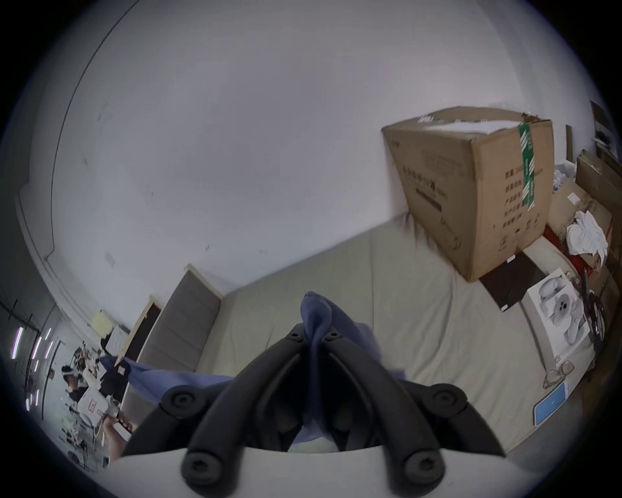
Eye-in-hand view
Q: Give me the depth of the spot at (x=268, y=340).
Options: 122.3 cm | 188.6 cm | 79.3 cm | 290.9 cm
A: 79.3 cm
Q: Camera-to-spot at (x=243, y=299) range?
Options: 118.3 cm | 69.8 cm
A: 118.3 cm
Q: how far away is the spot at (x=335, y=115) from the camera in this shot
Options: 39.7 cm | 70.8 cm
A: 70.8 cm
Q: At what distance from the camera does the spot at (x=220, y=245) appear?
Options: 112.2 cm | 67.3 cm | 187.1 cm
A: 112.2 cm
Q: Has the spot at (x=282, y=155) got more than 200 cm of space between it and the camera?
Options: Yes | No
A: No
